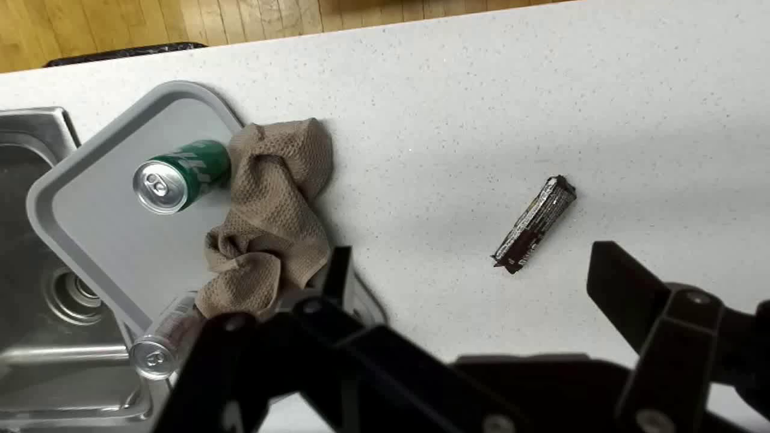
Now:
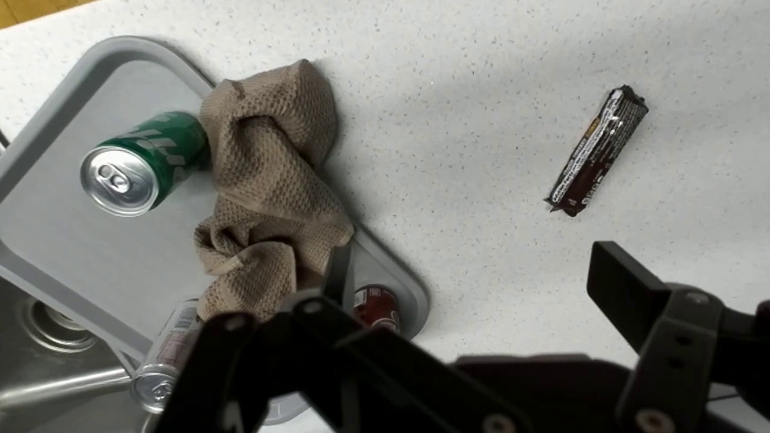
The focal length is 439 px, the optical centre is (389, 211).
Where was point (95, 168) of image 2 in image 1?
[145, 175]
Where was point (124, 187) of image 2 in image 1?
[162, 192]
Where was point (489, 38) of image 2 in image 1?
[458, 123]
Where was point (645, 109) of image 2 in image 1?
[573, 196]
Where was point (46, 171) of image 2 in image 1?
[103, 169]
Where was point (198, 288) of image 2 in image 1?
[200, 283]
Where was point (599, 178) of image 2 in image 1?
[533, 245]
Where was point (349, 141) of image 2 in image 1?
[339, 183]
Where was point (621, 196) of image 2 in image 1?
[555, 264]
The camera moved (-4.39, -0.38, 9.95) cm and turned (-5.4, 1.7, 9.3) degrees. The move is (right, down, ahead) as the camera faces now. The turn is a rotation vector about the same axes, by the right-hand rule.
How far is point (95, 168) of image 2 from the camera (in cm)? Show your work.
In image 1: (145, 175)
Lens distortion: small
Without the rotation = (145, 175) rotated by (5.4, -1.7, -9.3) degrees = (120, 174)
Disparity in x = 120 - 95 = 25 px
Pixels from centre = 120 - 389 = -269 px
Depth = (focal length × move right - pixels from centre × move ahead) / disparity = (439 × (-4.39) - (-269) × 9.95) / 25 = (-1927.21 - (-2676.55)) / 25 = 749.34 / 25 = 30.0 cm
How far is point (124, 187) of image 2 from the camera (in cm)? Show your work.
In image 1: (162, 192)
Lens distortion: small
Without the rotation = (162, 192) rotated by (5.4, -1.7, -9.3) degrees = (141, 189)
Disparity in x = 141 - 124 = 17 px
Pixels from centre = 141 - 389 = -248 px
Depth = (focal length × move right - pixels from centre × move ahead) / disparity = (439 × (-4.39) - (-248) × 9.95) / 17 = (-1927.21 - (-2467.6)) / 17 = 540.39 / 17 = 31.8 cm
